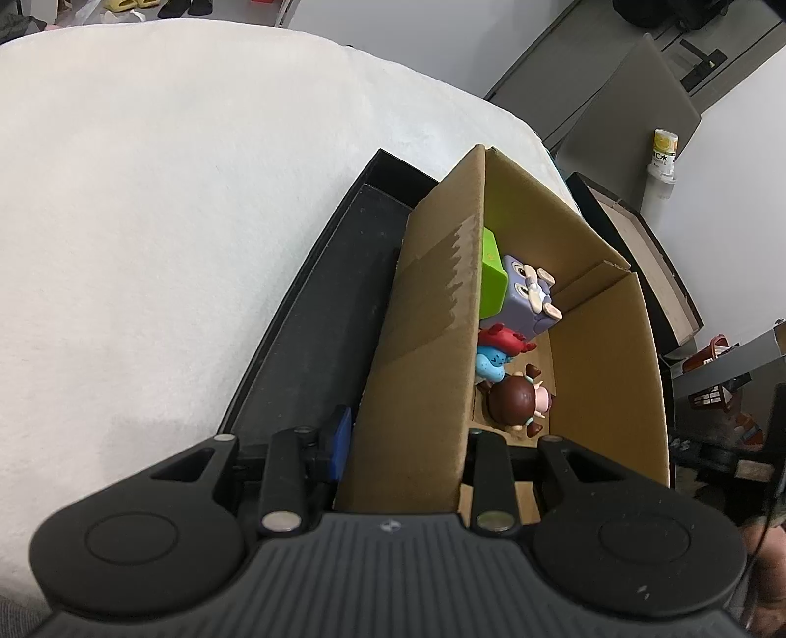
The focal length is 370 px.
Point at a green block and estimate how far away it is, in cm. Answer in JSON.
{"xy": [491, 274], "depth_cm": 19.9}
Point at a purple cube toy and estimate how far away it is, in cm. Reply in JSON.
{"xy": [531, 294], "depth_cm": 22.8}
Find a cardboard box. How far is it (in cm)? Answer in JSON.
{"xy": [433, 314], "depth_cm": 13.5}
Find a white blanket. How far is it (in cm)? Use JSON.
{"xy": [147, 196], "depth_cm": 18.2}
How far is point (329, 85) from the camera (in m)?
0.319
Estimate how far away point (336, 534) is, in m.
0.057
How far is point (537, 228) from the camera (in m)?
0.224
